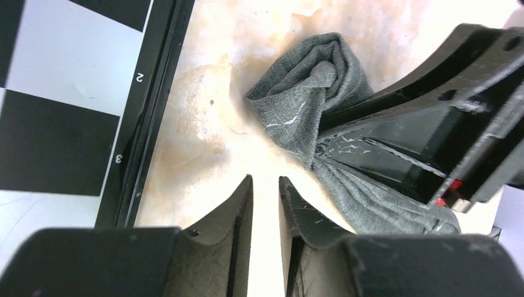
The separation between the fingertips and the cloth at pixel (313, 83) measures 2.4 inches.
